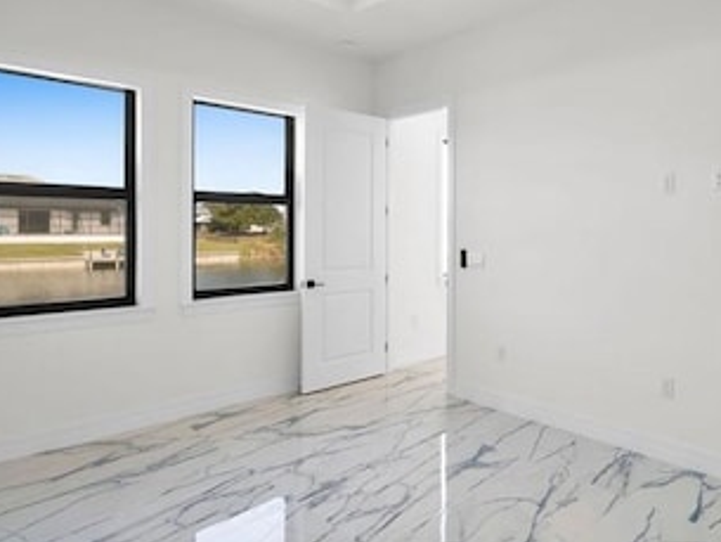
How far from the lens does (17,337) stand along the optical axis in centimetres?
380

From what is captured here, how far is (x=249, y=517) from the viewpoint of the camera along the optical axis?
2896 millimetres

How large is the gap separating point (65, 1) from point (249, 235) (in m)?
1.87

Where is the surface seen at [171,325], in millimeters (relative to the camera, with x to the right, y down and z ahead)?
(-1168, 325, 4277)

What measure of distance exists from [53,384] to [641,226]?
350 centimetres

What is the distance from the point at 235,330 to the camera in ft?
14.9

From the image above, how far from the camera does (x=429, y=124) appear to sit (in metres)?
5.57

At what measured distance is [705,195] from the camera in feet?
9.10

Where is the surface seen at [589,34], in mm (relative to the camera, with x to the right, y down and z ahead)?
(1405, -1446, 3276)

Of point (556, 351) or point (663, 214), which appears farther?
point (556, 351)

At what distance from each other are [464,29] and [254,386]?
301 cm

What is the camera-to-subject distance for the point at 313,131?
15.1ft

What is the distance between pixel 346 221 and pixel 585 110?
2169 mm

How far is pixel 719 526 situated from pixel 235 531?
2.08m

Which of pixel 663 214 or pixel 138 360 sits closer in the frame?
pixel 663 214

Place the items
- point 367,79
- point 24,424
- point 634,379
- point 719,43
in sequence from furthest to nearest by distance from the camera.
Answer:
point 367,79 → point 24,424 → point 634,379 → point 719,43

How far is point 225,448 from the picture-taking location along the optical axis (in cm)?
373

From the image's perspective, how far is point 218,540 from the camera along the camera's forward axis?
2.72 metres

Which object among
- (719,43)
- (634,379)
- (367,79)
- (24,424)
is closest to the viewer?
(719,43)

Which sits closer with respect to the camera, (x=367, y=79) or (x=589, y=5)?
(x=589, y=5)

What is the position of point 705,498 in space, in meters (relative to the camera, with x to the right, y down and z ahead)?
(1.66, 1.08, 2.65)

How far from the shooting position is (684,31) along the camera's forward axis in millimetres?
2797

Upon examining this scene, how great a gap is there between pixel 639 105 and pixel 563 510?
2166 mm
